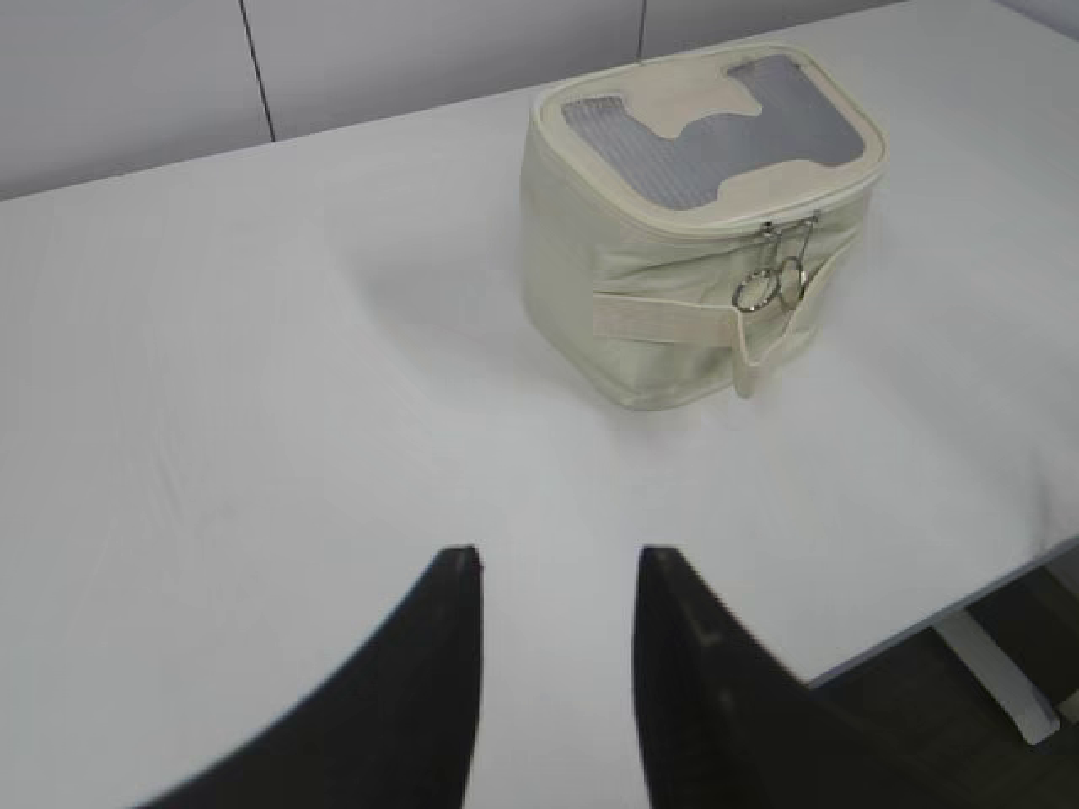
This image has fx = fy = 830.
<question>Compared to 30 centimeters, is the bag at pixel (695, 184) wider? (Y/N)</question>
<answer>N</answer>
